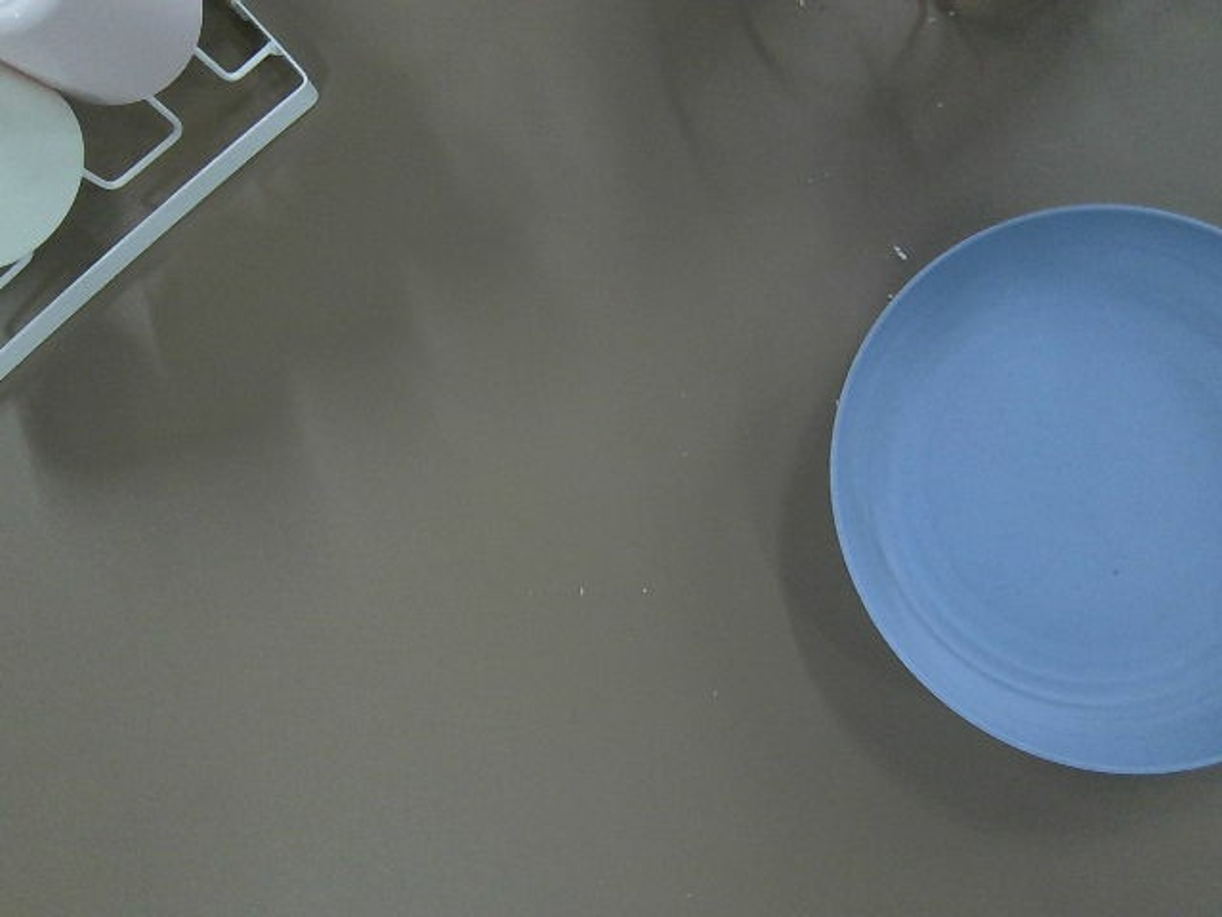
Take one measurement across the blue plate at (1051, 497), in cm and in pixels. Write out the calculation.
Real size ≈ 21.5 cm
Edges: (1025, 216), (1025, 751)
Size in the image = 751 − 216 = 535 px
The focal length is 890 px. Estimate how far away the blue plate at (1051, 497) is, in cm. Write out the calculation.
Depth = focal length × real size / size in the image = 890 × 21.5 / 535 = 35.8 cm
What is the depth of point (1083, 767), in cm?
34.2
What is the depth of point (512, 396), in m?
0.391
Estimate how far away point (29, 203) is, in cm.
30.7
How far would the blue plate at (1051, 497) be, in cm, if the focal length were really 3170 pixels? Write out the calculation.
Depth = focal length × real size / size in the image = 3170 × 21.5 / 535 = 127.4 cm
